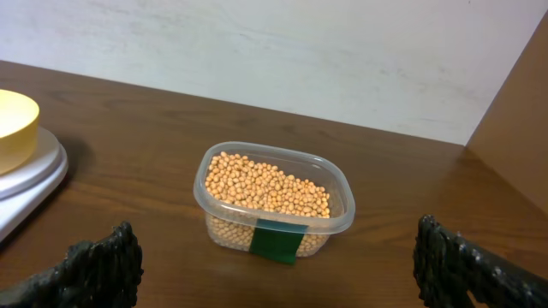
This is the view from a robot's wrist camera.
Rotate the picture 90 degrees anticlockwise: which edge, bottom or top, is the white scale near (x=31, y=180) now closer to?
A) top
B) bottom

B) bottom

Which thirds line would the pale yellow bowl near (x=20, y=110) have to cross the centre of the frame to reach: right or left?
A) left
B) right

B) right

